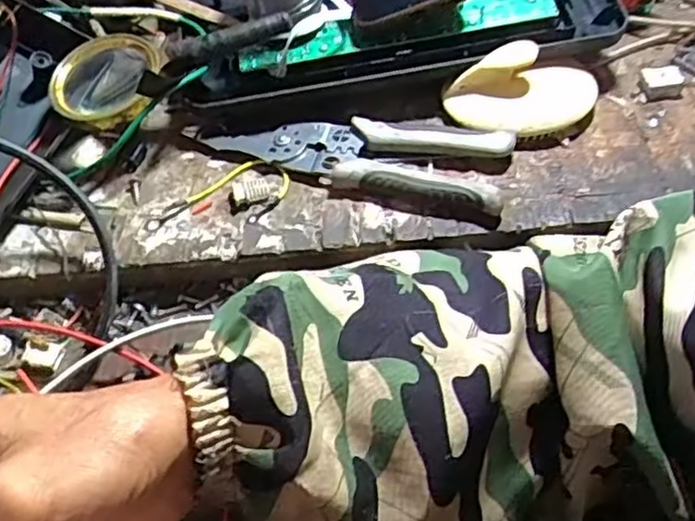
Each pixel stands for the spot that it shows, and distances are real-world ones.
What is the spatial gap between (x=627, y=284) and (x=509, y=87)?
153 millimetres

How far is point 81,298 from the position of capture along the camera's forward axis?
0.411 meters

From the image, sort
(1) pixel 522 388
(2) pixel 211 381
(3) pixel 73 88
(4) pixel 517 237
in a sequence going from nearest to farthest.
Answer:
(2) pixel 211 381
(1) pixel 522 388
(4) pixel 517 237
(3) pixel 73 88

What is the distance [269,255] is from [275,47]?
15.1 centimetres

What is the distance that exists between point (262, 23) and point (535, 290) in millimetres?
237

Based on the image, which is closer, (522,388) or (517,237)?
(522,388)

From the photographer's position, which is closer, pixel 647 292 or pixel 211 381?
pixel 211 381

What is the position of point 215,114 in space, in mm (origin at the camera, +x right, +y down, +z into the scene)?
(-85, -94, 442)

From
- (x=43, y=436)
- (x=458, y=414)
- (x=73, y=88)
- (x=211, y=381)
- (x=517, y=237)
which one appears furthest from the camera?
(x=73, y=88)

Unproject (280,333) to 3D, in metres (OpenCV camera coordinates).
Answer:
(-0.027, 0.030, 0.280)

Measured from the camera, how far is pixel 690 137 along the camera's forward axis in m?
0.427

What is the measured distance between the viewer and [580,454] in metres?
0.335

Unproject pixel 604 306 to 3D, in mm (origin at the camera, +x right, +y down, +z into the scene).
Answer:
(121, 21, 323)

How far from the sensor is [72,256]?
0.407 meters

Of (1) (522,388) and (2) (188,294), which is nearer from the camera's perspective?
(1) (522,388)

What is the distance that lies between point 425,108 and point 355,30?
6.9 centimetres

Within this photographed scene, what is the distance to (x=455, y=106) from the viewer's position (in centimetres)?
44.4

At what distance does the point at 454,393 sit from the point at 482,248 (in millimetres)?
96

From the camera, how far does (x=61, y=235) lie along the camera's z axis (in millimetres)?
410

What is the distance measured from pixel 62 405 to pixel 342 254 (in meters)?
0.184

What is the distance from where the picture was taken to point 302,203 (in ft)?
1.369

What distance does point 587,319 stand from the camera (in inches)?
12.74

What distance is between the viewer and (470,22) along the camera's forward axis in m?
0.463
